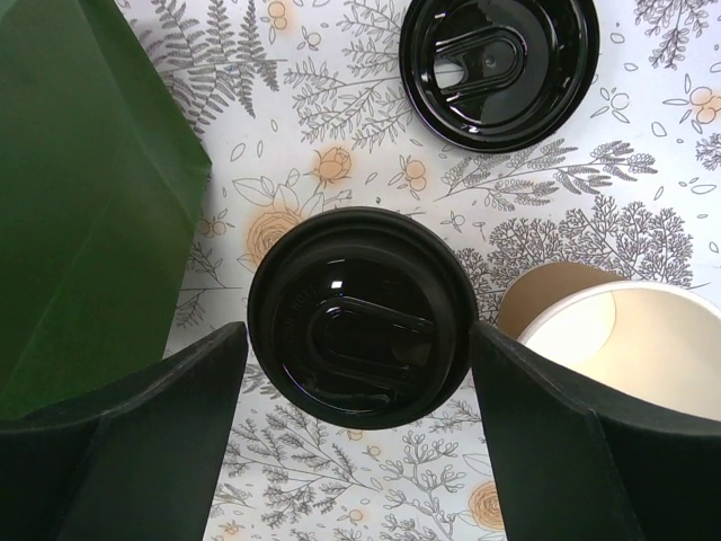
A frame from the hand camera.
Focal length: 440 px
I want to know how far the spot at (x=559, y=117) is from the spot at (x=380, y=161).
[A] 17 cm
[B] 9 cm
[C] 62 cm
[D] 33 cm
B
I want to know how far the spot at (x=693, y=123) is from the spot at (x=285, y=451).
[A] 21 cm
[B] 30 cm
B
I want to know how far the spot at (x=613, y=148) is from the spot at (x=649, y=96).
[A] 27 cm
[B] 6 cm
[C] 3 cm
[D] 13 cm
C
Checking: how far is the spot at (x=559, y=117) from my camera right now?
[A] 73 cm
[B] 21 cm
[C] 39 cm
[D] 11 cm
B
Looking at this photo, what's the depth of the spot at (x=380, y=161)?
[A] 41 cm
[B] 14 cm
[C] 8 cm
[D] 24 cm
D
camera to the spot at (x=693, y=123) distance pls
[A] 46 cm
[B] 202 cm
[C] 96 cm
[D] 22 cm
D
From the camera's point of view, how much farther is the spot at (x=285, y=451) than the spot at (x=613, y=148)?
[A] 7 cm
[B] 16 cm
A
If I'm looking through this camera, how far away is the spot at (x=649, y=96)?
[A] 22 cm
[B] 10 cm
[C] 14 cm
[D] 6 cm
A
